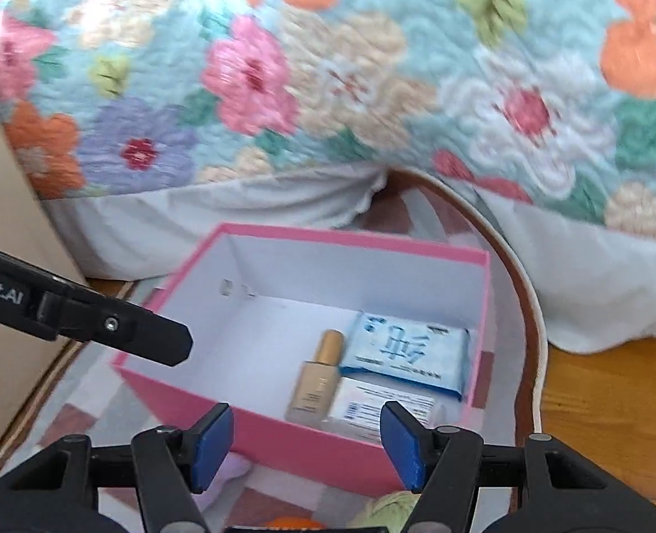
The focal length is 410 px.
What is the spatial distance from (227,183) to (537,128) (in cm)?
37.7

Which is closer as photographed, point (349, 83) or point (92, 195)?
point (349, 83)

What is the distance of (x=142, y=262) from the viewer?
0.559 meters

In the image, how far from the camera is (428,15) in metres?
0.282

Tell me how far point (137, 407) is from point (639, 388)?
21.96 inches

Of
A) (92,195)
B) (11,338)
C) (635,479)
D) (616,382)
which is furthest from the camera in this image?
(92,195)

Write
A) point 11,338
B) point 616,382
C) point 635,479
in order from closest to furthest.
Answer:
point 635,479 → point 616,382 → point 11,338

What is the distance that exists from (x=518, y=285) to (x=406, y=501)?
24.0 centimetres

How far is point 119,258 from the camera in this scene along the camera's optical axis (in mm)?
560

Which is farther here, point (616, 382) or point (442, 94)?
point (616, 382)

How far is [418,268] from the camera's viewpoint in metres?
0.401

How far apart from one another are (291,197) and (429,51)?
0.919 ft

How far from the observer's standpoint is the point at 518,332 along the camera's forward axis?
1.300 feet

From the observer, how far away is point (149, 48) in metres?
0.439

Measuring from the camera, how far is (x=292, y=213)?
55.1 cm

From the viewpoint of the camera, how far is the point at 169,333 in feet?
0.510

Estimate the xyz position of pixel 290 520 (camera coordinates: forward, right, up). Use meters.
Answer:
(0.281, -0.028, -0.196)

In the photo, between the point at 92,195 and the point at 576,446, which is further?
the point at 92,195

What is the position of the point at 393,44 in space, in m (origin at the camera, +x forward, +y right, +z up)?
(0.310, 0.055, 0.186)

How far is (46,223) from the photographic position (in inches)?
18.06

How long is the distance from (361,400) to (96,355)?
364 millimetres

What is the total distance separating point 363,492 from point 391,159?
1.082ft

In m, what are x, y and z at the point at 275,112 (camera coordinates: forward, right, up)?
(0.454, -0.058, 0.177)
